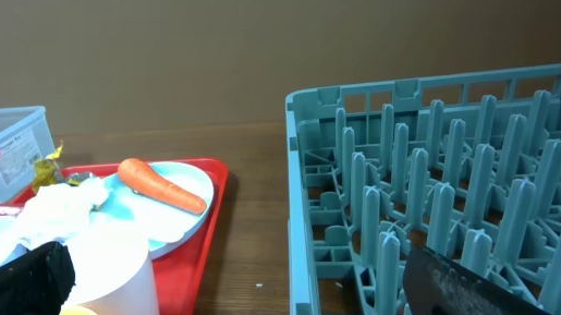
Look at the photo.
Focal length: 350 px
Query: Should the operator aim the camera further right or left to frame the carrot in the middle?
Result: Left
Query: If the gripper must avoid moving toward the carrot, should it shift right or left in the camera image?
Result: Right
